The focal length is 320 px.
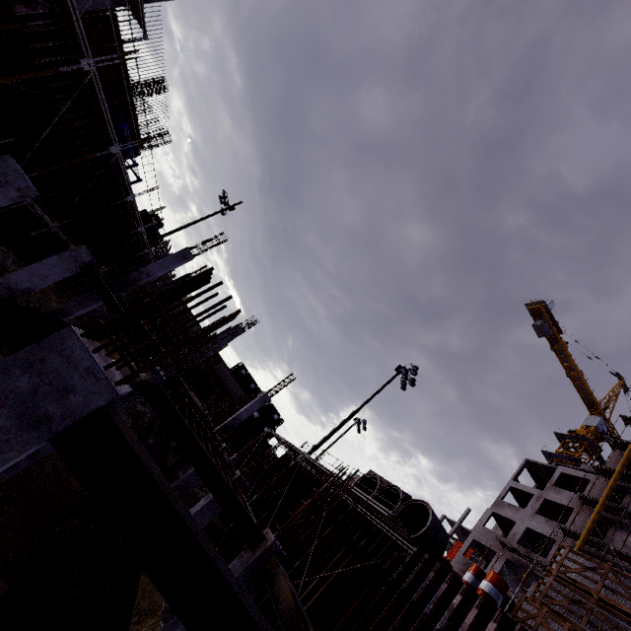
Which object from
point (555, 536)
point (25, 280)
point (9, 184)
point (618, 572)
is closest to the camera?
point (9, 184)

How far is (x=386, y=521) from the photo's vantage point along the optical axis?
1093cm

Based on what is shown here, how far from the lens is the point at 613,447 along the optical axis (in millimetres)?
34500

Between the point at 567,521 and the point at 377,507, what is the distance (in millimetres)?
38472

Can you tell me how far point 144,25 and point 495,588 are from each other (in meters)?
25.0

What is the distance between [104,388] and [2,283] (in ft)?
38.0

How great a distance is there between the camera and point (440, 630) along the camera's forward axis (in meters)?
7.79

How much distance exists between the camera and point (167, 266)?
656 inches

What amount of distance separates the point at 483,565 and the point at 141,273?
149 ft

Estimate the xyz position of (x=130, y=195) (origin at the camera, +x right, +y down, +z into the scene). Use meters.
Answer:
(-9.75, -6.32, 16.64)

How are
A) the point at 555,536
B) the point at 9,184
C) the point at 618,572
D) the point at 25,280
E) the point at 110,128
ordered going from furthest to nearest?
the point at 555,536 → the point at 110,128 → the point at 25,280 → the point at 618,572 → the point at 9,184

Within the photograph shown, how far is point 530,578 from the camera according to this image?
101 feet

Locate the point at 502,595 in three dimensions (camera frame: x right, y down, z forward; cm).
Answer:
(505, 755, 852)

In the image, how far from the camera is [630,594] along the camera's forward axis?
23.4 ft

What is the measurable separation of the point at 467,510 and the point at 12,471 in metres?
81.5

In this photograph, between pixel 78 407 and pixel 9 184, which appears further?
pixel 9 184

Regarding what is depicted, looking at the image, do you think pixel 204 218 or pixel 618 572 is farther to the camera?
pixel 204 218

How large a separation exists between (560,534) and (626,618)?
32472mm

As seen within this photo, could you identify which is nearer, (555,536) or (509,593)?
(509,593)

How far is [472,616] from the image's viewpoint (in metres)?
7.66

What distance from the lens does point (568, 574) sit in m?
8.15

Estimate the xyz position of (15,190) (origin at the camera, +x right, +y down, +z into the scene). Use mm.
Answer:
(-6300, -2617, 6621)

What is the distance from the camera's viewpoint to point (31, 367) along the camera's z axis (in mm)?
2150
